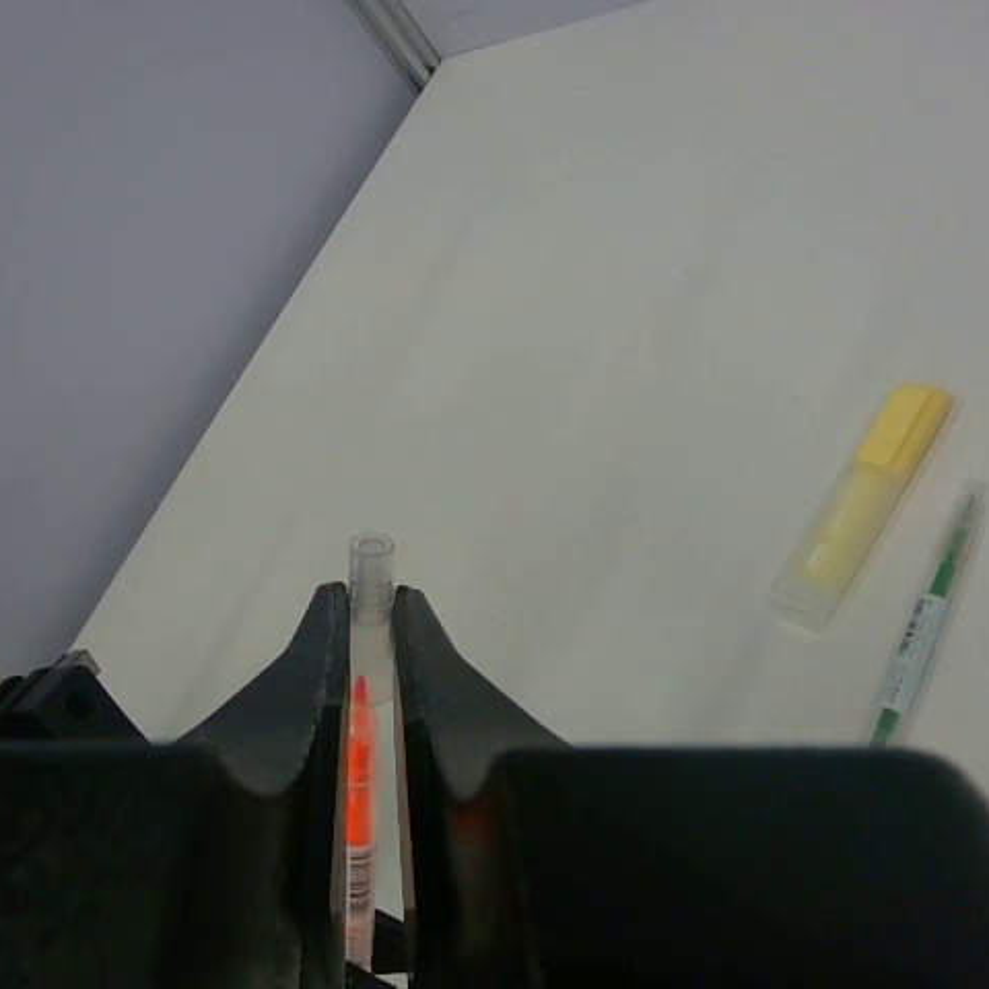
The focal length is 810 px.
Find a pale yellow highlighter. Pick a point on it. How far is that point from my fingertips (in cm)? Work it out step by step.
Where the fingertips would meet: at (373, 608), depth ≈ 14.9 cm
Pale yellow highlighter: at (821, 567), depth ≈ 33.4 cm
Ahead = object depth - fingertip depth = 33.4 - 14.9 = 18.5 cm
Right of the fingertips ≈ 18.4 cm
Down from the fingertips ≈ 0.7 cm
Straight-line distance = √(ahead² + right² + down²) = √(18.5² + 18.4² + 0.7²) = 26.1 cm
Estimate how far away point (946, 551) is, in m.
0.315
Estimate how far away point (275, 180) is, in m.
0.770
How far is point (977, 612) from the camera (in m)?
0.300
